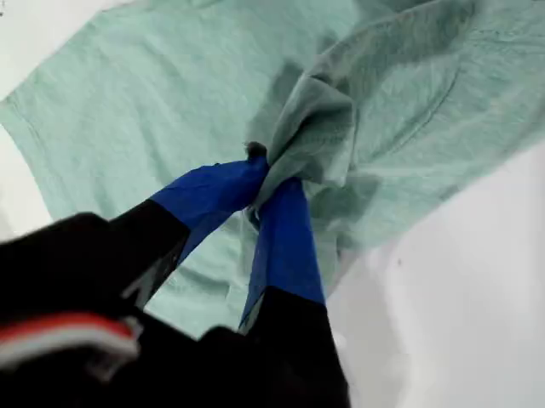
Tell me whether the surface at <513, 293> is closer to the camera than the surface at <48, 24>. Yes.
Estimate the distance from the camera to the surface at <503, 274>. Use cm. 24.7
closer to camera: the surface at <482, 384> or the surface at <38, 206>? surface at <482, 384>
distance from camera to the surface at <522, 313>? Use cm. 25.1
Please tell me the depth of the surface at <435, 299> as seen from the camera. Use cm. 26.5
